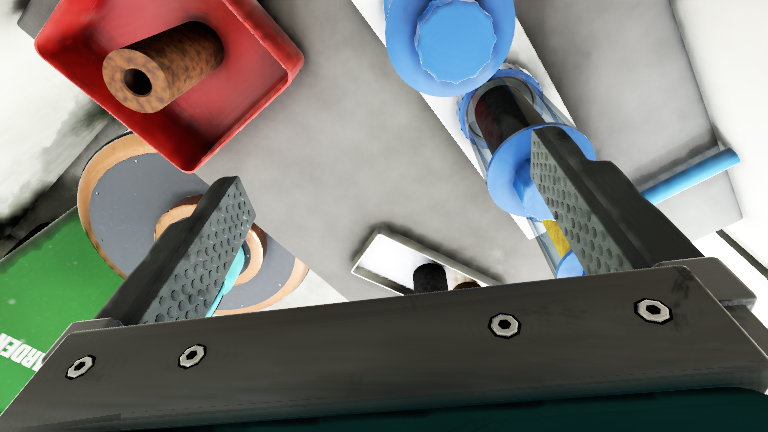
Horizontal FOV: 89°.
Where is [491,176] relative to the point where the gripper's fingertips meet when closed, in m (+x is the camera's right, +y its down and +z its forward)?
(0.078, -0.013, 0.132)

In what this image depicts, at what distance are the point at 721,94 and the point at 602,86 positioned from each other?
11.1 cm

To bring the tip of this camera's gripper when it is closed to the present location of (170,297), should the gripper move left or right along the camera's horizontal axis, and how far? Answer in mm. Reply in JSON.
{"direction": "left", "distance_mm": 57}

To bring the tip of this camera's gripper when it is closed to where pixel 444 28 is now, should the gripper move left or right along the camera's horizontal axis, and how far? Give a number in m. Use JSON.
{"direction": "right", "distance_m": 0.032}

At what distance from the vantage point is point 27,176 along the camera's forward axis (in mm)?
1038

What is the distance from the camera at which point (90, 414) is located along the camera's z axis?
0.06 m

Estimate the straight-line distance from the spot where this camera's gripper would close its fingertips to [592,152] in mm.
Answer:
191

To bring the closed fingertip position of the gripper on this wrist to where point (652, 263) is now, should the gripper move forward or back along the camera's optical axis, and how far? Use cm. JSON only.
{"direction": "back", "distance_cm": 7.3}

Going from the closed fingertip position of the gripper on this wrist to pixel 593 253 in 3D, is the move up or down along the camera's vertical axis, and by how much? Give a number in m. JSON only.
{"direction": "down", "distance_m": 0.025}

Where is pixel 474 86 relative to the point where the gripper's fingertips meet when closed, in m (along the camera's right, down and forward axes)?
(0.058, -0.066, 0.096)

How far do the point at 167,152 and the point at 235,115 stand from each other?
8.5cm

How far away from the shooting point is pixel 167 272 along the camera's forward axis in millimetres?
108

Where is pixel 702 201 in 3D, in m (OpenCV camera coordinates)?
(0.418, -0.019, 0.514)

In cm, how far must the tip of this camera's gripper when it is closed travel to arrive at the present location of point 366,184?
35.8

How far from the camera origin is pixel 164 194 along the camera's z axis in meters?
0.93

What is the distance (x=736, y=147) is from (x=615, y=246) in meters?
0.50

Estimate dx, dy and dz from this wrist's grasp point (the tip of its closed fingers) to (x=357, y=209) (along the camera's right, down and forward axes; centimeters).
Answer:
(-3.6, 0.7, 37.9)

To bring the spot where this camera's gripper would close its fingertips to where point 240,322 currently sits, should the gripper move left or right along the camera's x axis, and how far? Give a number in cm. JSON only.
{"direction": "left", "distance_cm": 2.5}

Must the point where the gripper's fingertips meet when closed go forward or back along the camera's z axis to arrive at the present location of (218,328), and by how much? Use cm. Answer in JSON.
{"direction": "back", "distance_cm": 8.3}

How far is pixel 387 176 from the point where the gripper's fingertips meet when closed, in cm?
35.0
